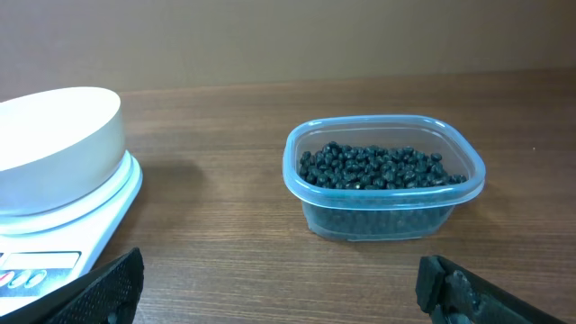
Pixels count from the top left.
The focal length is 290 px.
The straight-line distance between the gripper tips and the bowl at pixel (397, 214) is 6.5 in.
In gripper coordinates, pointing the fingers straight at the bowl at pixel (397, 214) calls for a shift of 3.5 in right and 2.5 in down.
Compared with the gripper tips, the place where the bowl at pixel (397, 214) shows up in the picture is higher.
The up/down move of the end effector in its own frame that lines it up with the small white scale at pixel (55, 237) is 4.0 in down.
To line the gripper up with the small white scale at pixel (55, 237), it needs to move 8.3 in left.
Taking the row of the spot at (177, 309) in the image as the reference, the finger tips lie above it.
